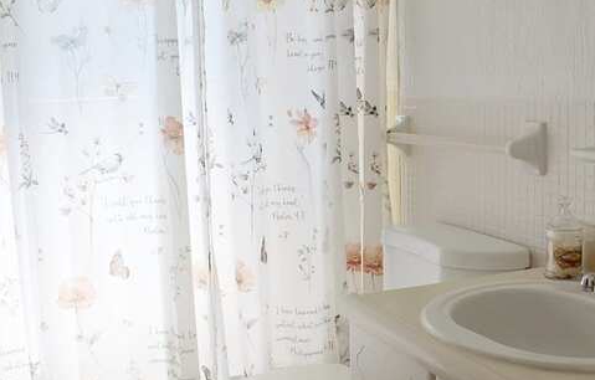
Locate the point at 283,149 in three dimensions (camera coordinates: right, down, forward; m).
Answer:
(-0.04, -0.12, 2.24)

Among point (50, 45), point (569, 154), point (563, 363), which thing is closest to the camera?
point (563, 363)

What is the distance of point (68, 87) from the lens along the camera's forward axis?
6.80 feet

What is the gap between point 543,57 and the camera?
1.64 metres

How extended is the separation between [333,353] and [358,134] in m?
0.66

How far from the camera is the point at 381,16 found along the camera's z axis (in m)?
2.25

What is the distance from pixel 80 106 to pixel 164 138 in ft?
0.78

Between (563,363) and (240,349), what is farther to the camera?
(240,349)

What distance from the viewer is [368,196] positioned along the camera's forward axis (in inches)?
89.4

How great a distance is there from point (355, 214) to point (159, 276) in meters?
0.60

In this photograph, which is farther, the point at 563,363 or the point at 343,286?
the point at 343,286

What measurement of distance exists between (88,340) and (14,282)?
0.83ft

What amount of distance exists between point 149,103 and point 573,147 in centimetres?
115

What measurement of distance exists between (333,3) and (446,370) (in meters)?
1.36

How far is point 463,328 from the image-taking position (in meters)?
1.22

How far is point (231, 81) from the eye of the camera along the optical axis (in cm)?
219

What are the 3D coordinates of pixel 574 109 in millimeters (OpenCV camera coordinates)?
(565, -163, 1558)

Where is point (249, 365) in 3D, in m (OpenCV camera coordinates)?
(-0.14, 0.52, 2.29)

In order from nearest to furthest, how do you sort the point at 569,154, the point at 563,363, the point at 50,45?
1. the point at 563,363
2. the point at 569,154
3. the point at 50,45

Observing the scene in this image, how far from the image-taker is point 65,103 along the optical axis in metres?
2.07

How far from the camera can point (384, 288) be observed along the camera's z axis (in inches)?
85.4

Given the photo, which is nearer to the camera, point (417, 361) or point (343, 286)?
point (417, 361)

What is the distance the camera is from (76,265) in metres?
2.12
